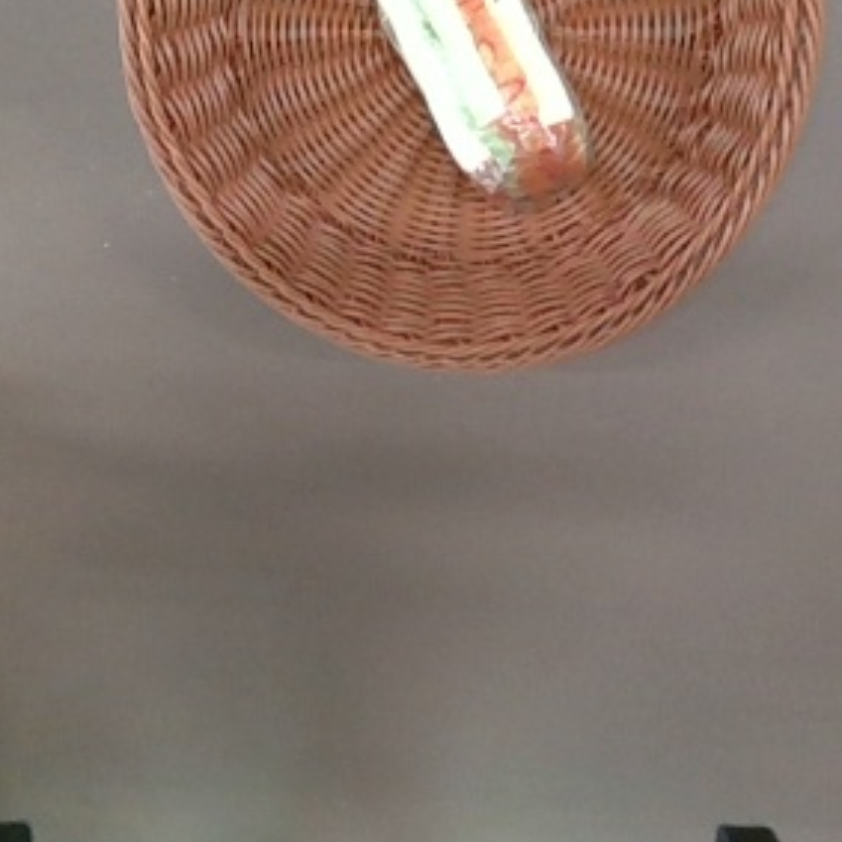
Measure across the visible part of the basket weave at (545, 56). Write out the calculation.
Real span: about 29.1 cm
Opposite edges: (126, 56), (816, 56)
Span in pixels = 816 - 126 = 690 px
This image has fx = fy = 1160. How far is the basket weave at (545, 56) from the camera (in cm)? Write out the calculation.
Distance from the camera = focal length * real span / span in pixels = 1160 * 29.1 / 690 = 48.9 cm
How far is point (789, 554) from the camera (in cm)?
62.6
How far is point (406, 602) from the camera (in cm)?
65.0
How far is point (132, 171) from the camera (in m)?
0.562
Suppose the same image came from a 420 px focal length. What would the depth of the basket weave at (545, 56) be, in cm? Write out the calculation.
Distance from the camera = focal length * real span / span in pixels = 420 * 29.1 / 690 = 17.7 cm
